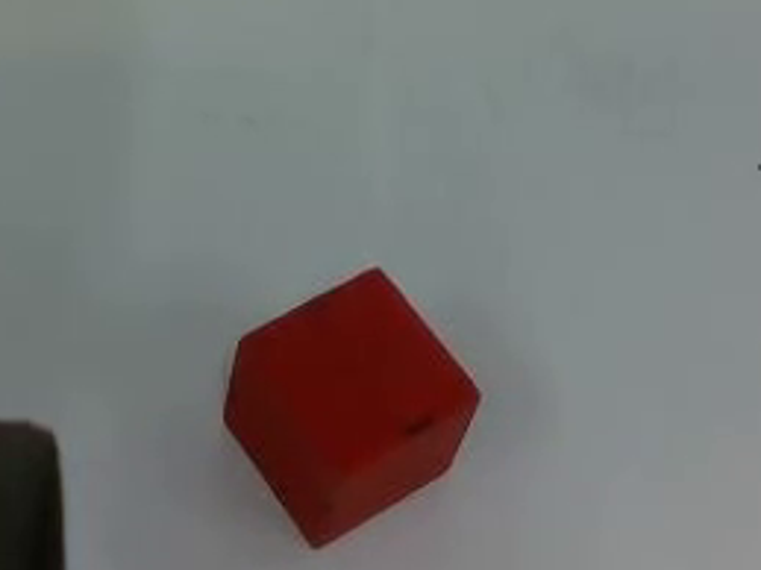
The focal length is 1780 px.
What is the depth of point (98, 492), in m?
0.53
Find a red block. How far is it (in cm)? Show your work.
Position in the image: (351, 403)
Edge pixels: (256, 465), (440, 338)
Size in pixels = √((440 - 256)² + (465 - 338)²) = 224 px
Physical size ≈ 6.8 cm
Depth = focal length · physical size / size in pixels = 1780 · 6.8 / 224 = 54.0 cm
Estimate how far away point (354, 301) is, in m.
0.52
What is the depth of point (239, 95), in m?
0.64
